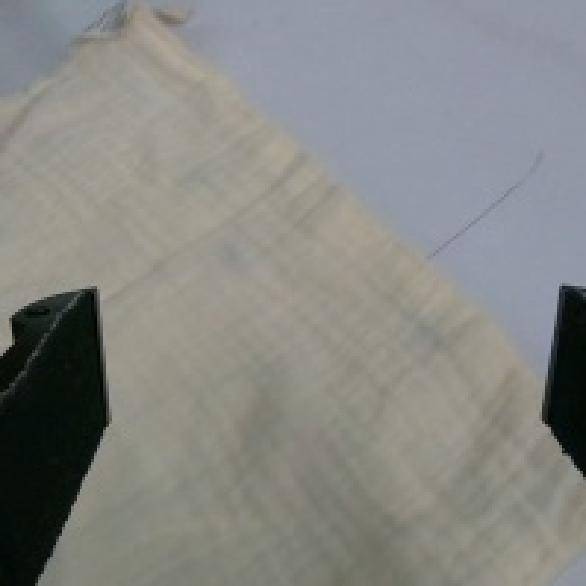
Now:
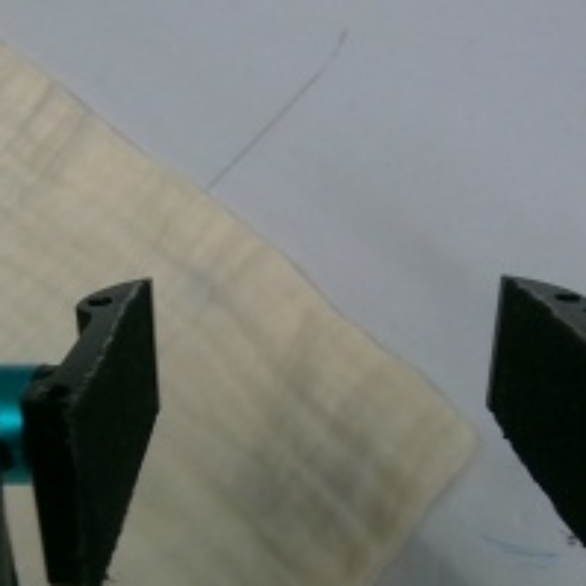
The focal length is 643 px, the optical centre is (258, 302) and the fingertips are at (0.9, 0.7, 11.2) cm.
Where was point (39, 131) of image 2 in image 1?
[292, 189]
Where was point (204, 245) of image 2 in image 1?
[431, 304]
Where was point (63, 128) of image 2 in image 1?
[313, 191]
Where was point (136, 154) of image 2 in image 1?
[376, 223]
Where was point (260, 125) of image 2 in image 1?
[475, 216]
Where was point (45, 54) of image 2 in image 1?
[290, 127]
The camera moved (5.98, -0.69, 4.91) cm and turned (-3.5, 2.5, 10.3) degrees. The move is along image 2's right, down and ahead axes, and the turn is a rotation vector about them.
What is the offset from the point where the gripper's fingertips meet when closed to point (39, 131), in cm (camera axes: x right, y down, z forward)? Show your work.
In image 1: (292, 189)
Lens distortion: small
Corrected for the turn = (292, 189) rotated by (3.5, -2.5, -10.3) degrees = (240, 147)
Disparity in x = 240 - 39 = 201 px
Pixels from centre = 240 - 258 = -18 px
Depth = (focal length · move right - pixels from centre · move ahead) / disparity = (643 · 5.98 - (-18) · 4.91) / 201 = (3845.14 - (-88.38)) / 201 = 3933.52 / 201 = 19.6 cm
Right of the camera = (x - centre x) · depth / focal length = (39 - 258) · 19.6 / 643 = -6.7 cm
Down from the camera = (y - centre y) · depth / focal length = (131 - 302) · 19.6 / 643 = -5.2 cm
Offset = (right, down, depth) - fingertips = (-6.7, -5.2, 19.6) - (0.9, 0.7, 11.2) = (-7.6, -5.9, 8.4) cm
Between the fingers? no
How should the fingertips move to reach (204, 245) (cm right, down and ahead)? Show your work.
In image 1: (431, 304)
Lens distortion: small
Corrected for the turn = (431, 304) rotated by (3.5, -2.5, -10.3) degrees = (396, 237)
Disparity in x = 396 - 204 = 192 px
Pixels from centre = 396 - 258 = 138 px
Depth = (focal length · move right - pixels from centre · move ahead) / disparity = (643 · 5.98 - 138 · 4.91) / 192 = (3845.14 - 677.58) / 192 = 3167.56 / 192 = 16.5 cm
Right of the camera = (x - centre x) · depth / focal length = (204 - 258) · 16.5 / 643 = -1.4 cm
Down from the camera = (y - centre y) · depth / focal length = (245 - 302) · 16.5 / 643 = -1.5 cm
Offset = (right, down, depth) - fingertips = (-1.4, -1.5, 16.5) - (0.9, 0.7, 11.2) = (-2.3, -2.2, 5.3) cm
Between the fingers? no
